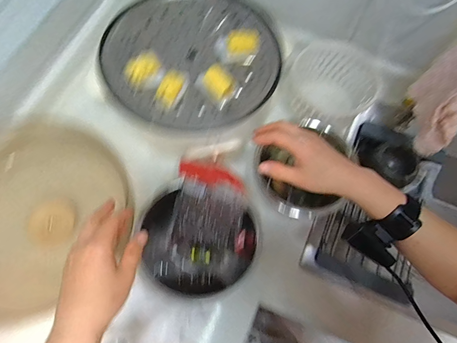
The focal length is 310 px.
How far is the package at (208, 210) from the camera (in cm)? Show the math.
Edge pixels: (209, 161), (209, 273)
True size ~ 21.5 cm
Size in pixels = 273 - 161 = 112 px
Distance from the camera = focal length * true size / size in pixels = 310 * 21.5 / 112 = 59.5 cm
